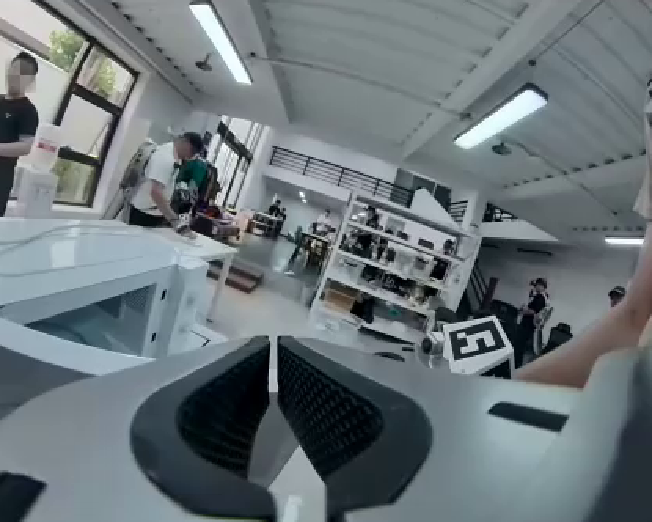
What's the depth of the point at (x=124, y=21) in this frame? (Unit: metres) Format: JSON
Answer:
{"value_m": 1.15}
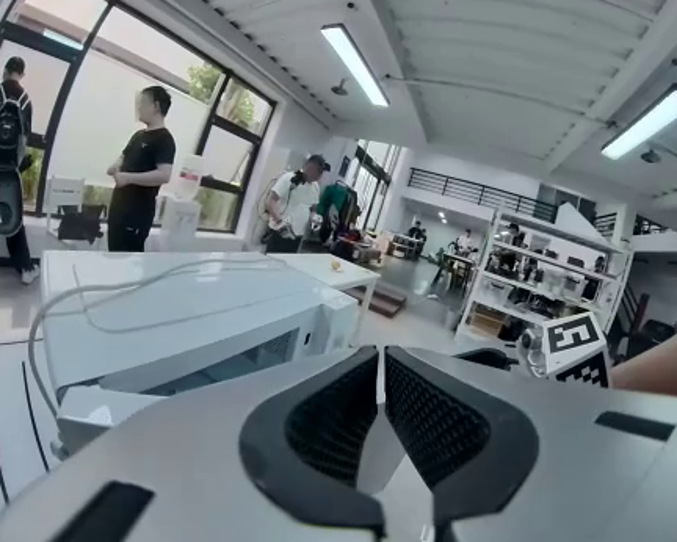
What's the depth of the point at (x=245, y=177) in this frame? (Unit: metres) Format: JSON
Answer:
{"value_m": 3.22}
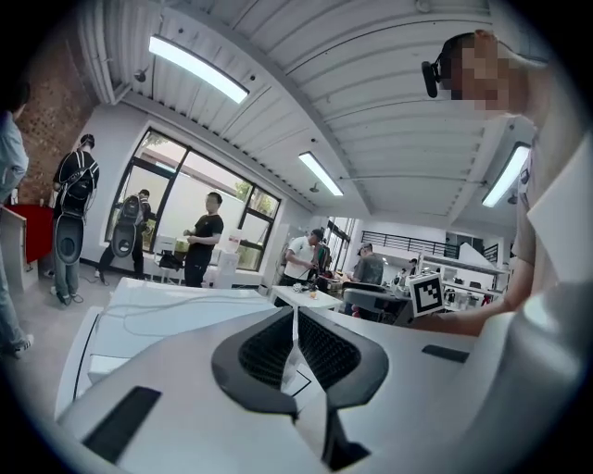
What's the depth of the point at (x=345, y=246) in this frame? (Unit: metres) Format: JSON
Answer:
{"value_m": 4.06}
